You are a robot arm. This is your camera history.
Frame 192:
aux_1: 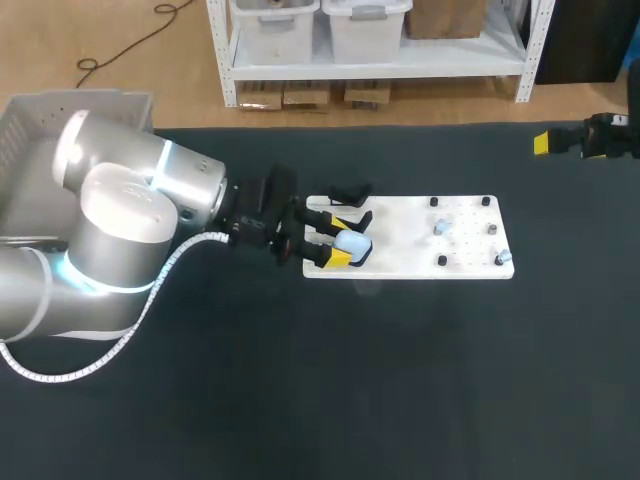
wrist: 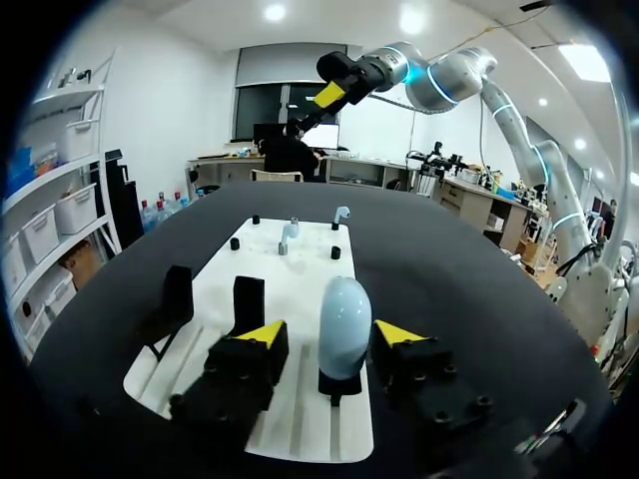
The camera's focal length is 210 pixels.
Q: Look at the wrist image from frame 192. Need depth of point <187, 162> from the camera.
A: 203.6 cm.
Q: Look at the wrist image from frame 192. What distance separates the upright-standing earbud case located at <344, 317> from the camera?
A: 8.4 cm.
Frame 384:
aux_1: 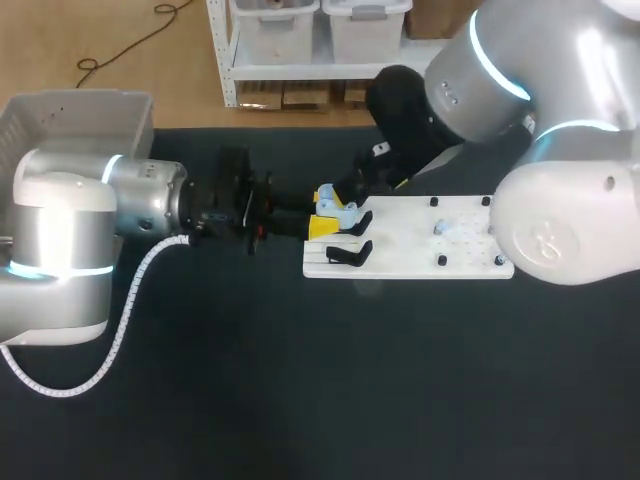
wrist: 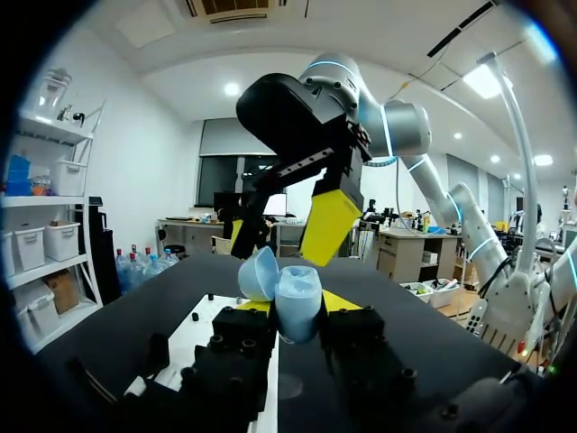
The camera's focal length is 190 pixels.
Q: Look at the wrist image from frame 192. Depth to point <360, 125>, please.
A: 231.6 cm.
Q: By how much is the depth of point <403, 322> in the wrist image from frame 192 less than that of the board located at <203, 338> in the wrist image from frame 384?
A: 4.5 cm.
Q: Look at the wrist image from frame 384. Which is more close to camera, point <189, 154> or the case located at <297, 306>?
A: The case located at <297, 306>.
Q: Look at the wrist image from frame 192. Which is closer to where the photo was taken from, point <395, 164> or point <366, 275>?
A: Point <366, 275>.
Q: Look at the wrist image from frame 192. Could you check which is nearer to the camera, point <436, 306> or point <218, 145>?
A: Point <436, 306>.
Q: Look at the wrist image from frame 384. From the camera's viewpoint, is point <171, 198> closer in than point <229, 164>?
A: Yep.
